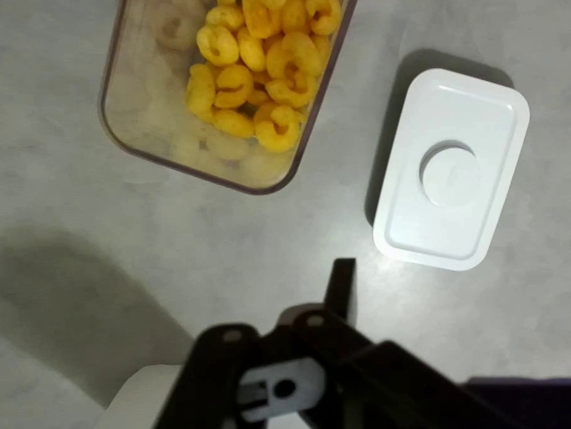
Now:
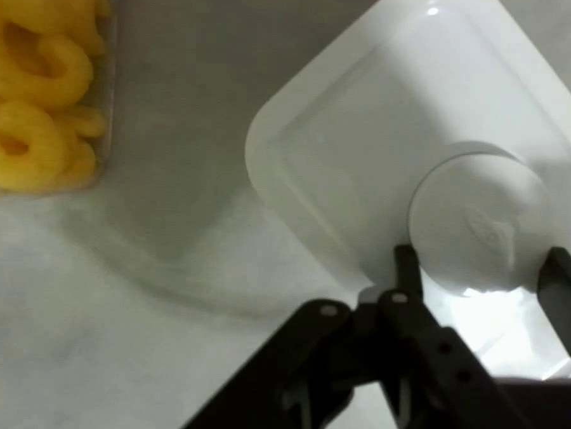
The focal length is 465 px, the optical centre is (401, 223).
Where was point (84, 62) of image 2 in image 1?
[318, 87]
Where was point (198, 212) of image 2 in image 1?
[342, 176]
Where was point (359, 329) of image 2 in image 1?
on the gripper
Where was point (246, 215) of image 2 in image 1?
[368, 184]
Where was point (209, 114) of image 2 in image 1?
[365, 122]
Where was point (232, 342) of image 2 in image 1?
[339, 254]
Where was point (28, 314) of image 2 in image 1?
[231, 210]
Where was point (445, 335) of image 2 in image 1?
on the gripper
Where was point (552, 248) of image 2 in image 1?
moved
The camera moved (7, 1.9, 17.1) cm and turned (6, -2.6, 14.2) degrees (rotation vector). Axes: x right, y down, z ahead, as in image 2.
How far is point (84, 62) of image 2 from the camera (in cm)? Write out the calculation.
Same point in image 1: (318, 87)
Lens distortion: small
With the camera's turn undone = (318, 87) rotated by (-6, 2.6, -14.2) degrees = (317, 160)
Disparity in x = 317 - 84 = 233 px
Pixels from centre = 317 - 401 = -84 px
Depth = (focal length * move right - pixels from centre * move ahead) / disparity = (465 * 7 - (-84) * 17.1) / 233 = (3255 - (-1436.4)) / 233 = 4691.4 / 233 = 20.1 cm
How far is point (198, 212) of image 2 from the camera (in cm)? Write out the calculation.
Same point in image 1: (342, 176)
Lens distortion: small
With the camera's turn undone = (342, 176) rotated by (-6, 2.6, -14.2) degrees = (360, 238)
Disparity in x = 360 - 198 = 162 px
Pixels from centre = 360 - 401 = -41 px
Depth = (focal length * move right - pixels from centre * move ahead) / disparity = (465 * 7 - (-41) * 17.1) / 162 = (3255 - (-701.1)) / 162 = 3956.1 / 162 = 24.4 cm
